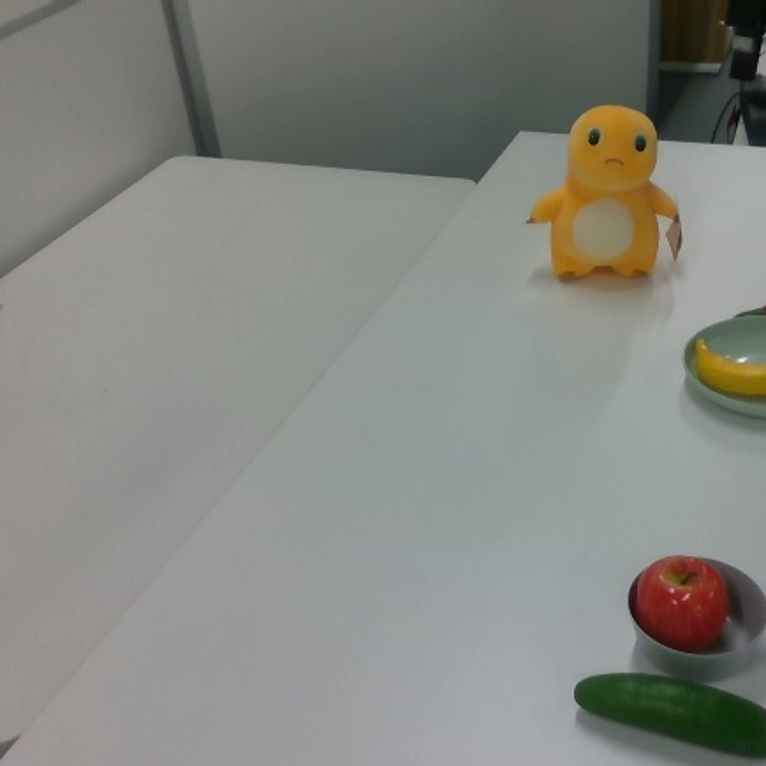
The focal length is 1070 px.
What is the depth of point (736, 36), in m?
0.91
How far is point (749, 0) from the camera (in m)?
0.90
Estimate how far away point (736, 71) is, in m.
0.92
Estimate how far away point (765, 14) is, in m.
0.90
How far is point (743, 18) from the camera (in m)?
0.88
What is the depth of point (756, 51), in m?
0.91
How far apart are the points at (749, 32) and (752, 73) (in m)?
0.04
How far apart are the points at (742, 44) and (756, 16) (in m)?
0.04
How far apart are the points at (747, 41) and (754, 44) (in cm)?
0.9
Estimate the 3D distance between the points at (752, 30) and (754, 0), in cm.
2.3
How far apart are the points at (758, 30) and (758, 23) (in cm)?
0.6
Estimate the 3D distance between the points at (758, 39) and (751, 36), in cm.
1.0
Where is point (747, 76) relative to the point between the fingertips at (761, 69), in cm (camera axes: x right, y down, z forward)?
-2.3, 1.9, -4.0
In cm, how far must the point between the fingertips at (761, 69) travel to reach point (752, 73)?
5.1
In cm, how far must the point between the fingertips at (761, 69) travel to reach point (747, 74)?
5.1
